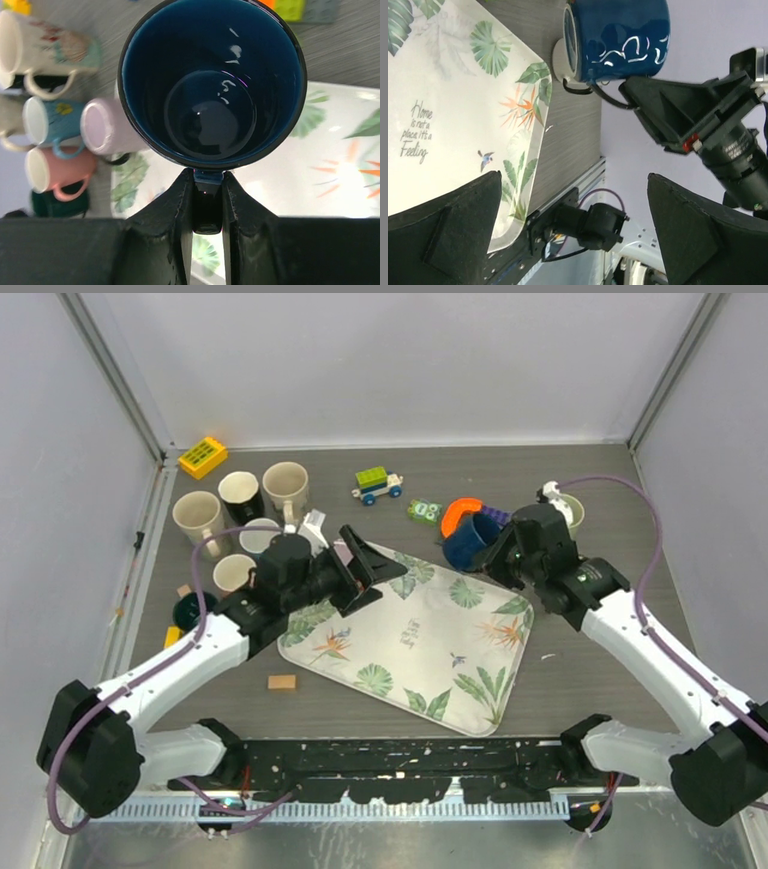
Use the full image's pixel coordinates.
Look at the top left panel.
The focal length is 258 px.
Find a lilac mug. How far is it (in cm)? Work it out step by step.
Pixel: (107, 128)
Endpoints: (90, 102), (121, 152)
Apparent span = sqrt((121 - 90)^2 + (152 - 102)^2) = 59 px
True span ≈ 8.5 cm
Distance from the camera = focal length * true span / apparent span = 258 * 8.5 / 59 = 37.2 cm
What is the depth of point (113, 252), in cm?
3.9
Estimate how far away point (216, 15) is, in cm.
13.0
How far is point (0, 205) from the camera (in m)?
0.640
